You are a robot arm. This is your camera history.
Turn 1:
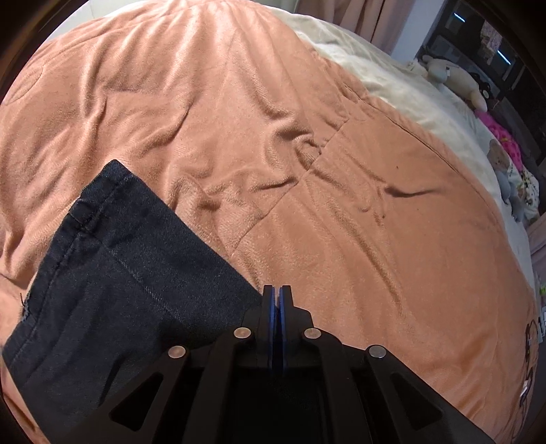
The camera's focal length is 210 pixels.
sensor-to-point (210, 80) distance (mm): 180
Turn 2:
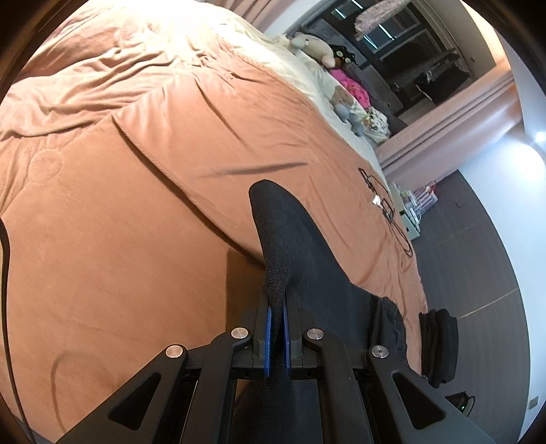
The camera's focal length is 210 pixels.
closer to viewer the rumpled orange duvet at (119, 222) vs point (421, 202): rumpled orange duvet at (119, 222)
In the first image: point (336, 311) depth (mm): 125
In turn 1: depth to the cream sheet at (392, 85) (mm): 305
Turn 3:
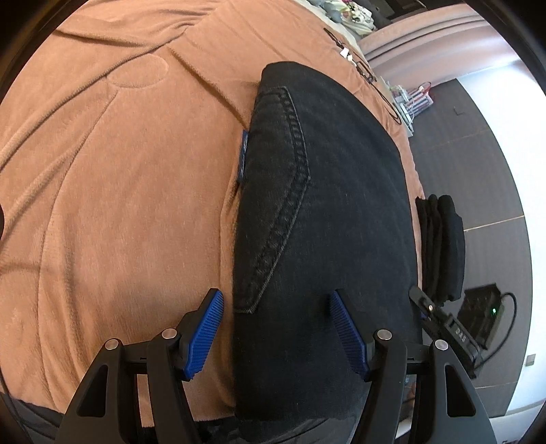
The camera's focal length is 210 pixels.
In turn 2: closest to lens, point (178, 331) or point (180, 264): point (178, 331)
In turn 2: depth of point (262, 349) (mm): 73
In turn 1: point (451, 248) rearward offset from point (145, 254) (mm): 86
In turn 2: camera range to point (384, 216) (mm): 732
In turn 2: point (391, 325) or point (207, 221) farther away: point (391, 325)
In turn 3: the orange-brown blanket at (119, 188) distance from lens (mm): 86
